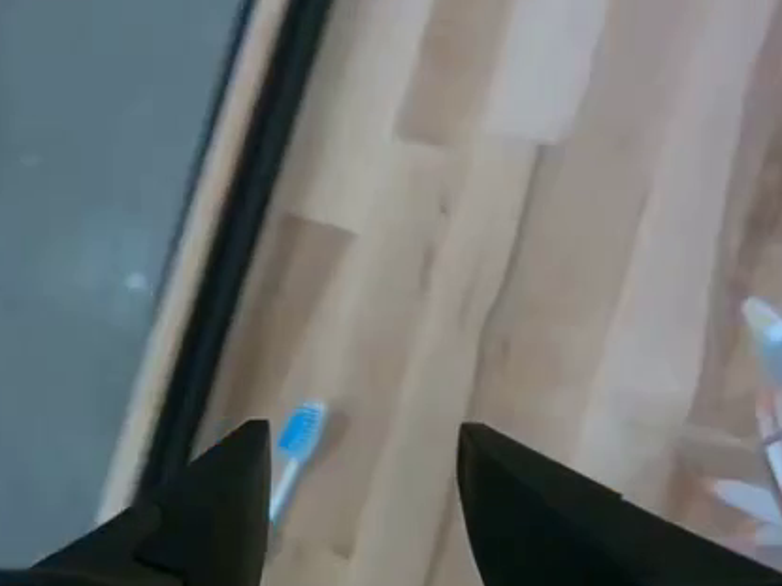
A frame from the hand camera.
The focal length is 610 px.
Input: Advance the TCP 0.1 meters along its approach direction: would it remain short of the blue-handled brush at column 300, row 434?
Output: yes
Input: Does the extended centerline of the gripper come within 0.05 meters of the blue-handled brush at column 300, row 434?
Output: no
